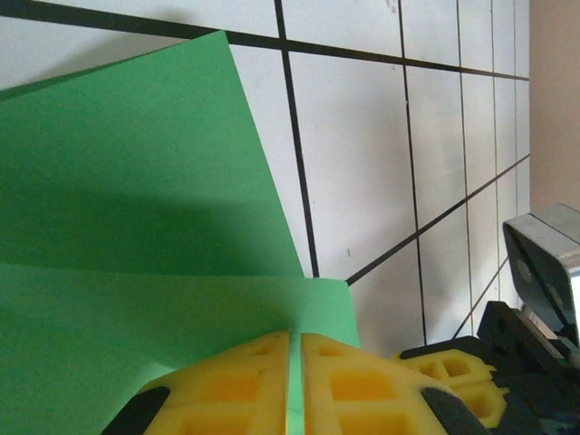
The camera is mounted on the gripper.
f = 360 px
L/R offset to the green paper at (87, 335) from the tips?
Estimate: 46 mm to the left.
